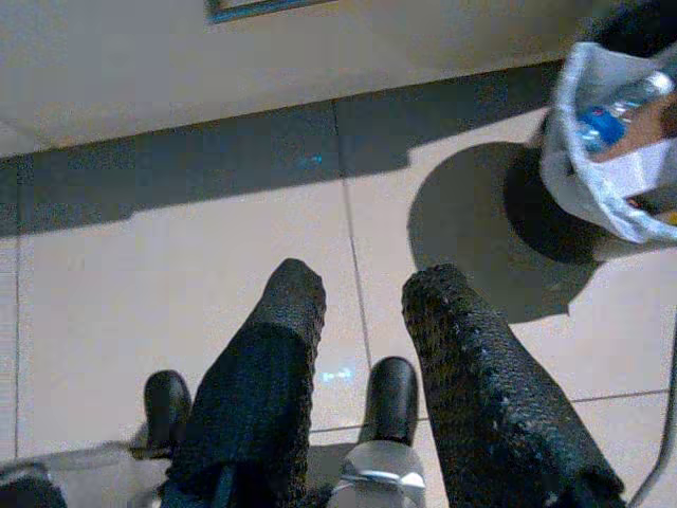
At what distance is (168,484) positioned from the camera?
0.187 ft

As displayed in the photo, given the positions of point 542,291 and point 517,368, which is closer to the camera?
point 517,368

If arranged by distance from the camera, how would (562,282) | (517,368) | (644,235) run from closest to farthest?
(517,368)
(644,235)
(562,282)

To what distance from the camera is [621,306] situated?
607 millimetres

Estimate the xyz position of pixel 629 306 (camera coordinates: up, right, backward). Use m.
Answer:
(-0.086, 0.427, -0.605)

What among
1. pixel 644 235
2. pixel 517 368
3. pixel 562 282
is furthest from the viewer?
pixel 562 282

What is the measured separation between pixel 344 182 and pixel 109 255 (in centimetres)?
41.2

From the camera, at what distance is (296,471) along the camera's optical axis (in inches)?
2.44

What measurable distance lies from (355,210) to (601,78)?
36.1 cm

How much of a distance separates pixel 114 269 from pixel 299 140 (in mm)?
375

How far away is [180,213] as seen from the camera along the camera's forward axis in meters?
0.70

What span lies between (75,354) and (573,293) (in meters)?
0.78

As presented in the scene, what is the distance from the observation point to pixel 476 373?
0.208 feet

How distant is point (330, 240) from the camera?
665 millimetres

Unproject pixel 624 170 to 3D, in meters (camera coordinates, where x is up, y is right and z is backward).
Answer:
(0.085, 0.321, -0.464)

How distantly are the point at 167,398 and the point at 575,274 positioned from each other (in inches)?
25.15

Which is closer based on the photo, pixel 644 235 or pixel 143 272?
pixel 644 235

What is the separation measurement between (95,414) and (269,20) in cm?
62.4

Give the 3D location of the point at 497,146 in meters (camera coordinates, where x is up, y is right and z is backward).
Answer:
(0.158, 0.252, -0.657)

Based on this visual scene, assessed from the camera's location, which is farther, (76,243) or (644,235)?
(76,243)

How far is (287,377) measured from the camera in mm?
64

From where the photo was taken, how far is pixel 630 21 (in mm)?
402

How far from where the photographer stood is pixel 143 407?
0.64 m
